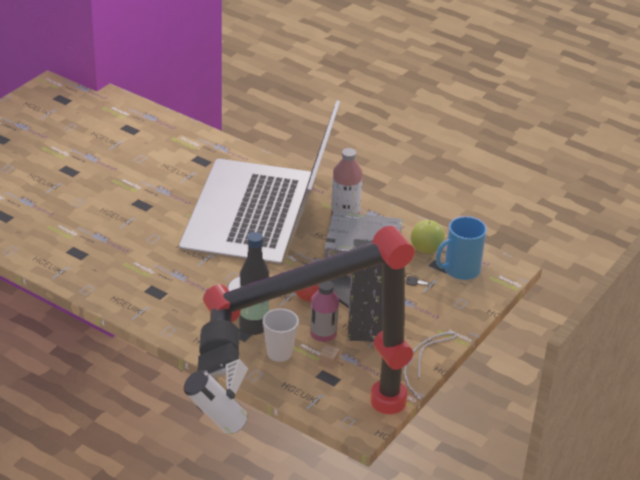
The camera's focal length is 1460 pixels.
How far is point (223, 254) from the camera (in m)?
3.162
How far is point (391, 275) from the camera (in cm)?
260.2
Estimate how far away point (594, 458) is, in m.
2.823
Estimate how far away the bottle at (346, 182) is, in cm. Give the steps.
Real size ≈ 14.7 cm
Edges: (345, 211), (349, 148)
Size in pixels = sqrt((349 - 345)^2 + (211 - 148)^2) = 63 px
Depth = focal length * real size / size in pixels = 1460 * 14.7 / 63 = 340.7 cm
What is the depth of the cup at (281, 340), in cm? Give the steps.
Real size ≈ 10.3 cm
Edges: (281, 309), (281, 361)
Size in pixels = 361 - 309 = 52 px
Depth = focal length * real size / size in pixels = 1460 * 10.3 / 52 = 289.2 cm
